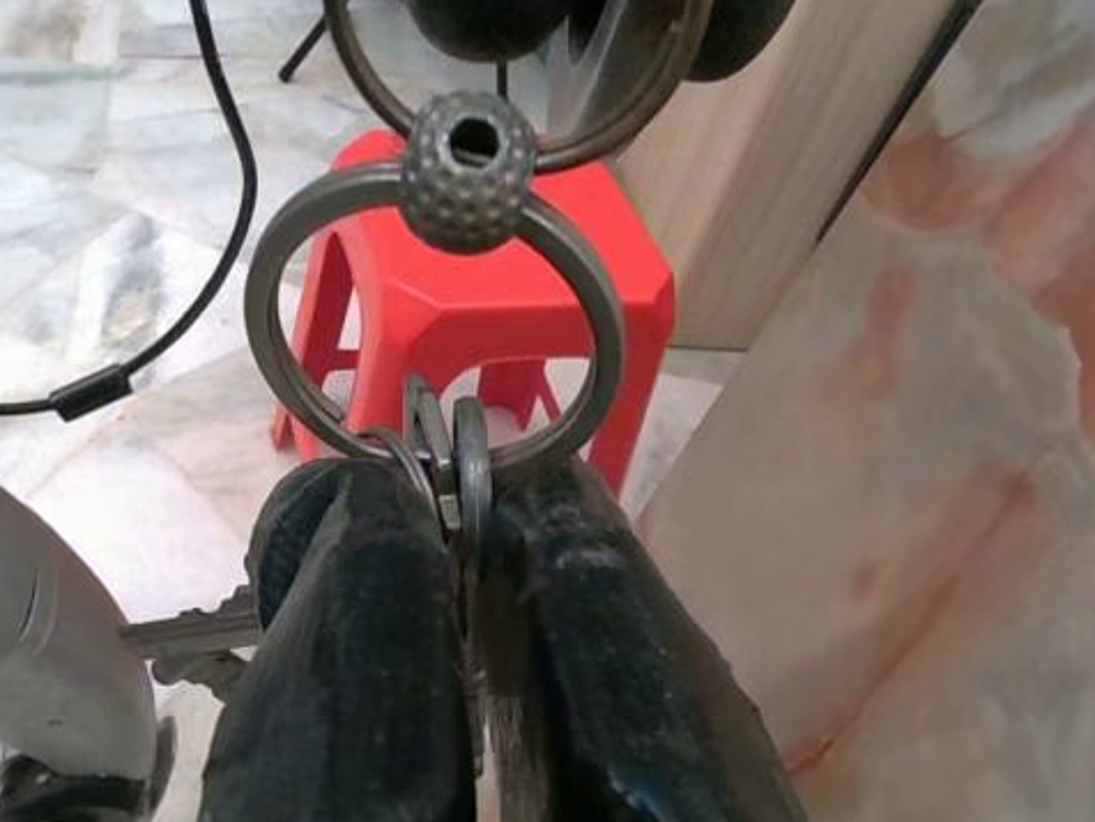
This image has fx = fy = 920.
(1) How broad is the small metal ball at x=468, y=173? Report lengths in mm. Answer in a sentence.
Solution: Side to side, the width of the small metal ball at x=468, y=173 is about 10 millimeters.
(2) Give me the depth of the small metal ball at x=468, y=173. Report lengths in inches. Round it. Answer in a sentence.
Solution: The camera is separated from the small metal ball at x=468, y=173 by 3 inches.
